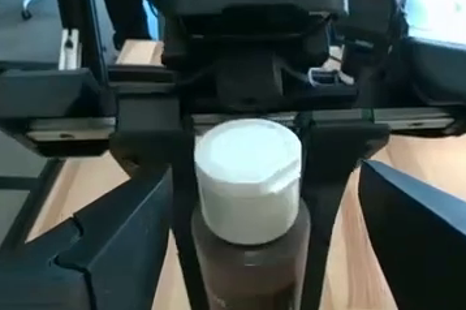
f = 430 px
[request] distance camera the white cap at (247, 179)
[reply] Approximately 9.8 centimeters
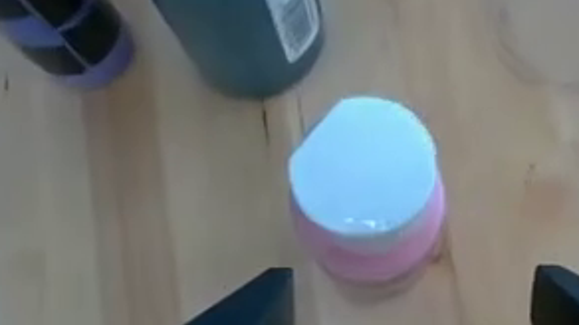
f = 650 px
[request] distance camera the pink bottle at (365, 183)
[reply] Approximately 11.4 centimeters
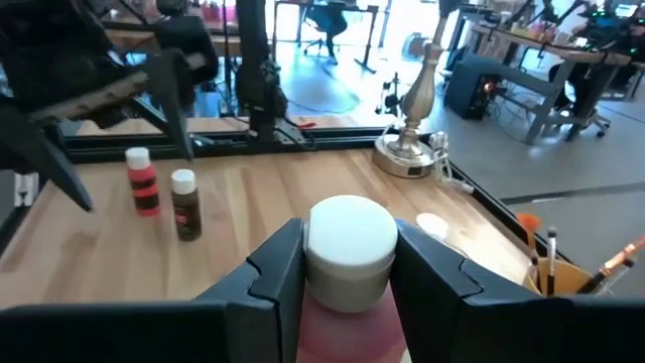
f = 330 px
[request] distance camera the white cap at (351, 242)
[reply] Approximately 8.7 centimeters
